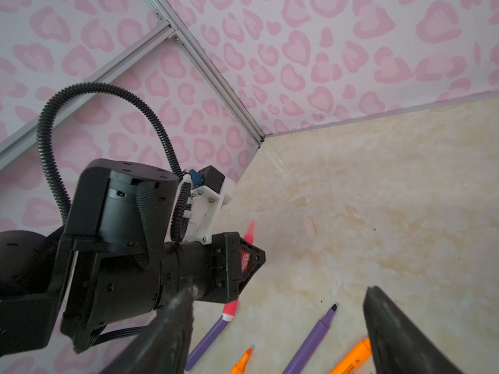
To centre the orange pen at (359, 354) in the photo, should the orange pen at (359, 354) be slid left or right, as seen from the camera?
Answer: Left.
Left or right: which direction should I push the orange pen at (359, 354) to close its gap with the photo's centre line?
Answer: Left.
